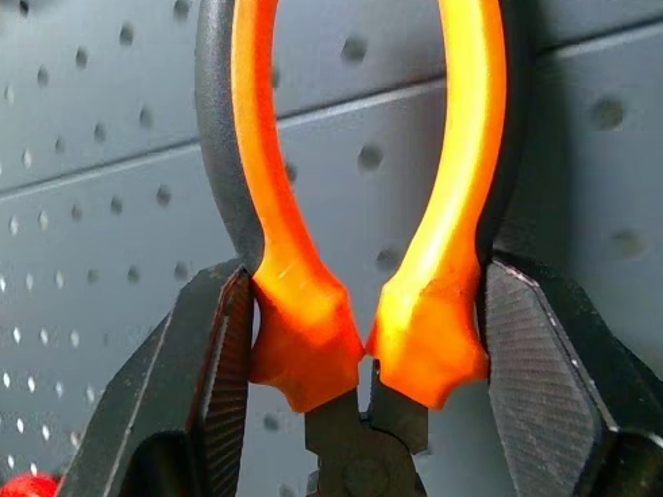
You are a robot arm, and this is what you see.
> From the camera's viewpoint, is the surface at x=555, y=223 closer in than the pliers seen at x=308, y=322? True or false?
False.
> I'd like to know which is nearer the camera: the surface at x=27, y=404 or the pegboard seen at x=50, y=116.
The pegboard seen at x=50, y=116.
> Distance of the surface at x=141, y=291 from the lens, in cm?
18.3 cm.
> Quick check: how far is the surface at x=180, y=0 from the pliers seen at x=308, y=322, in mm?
111 mm.
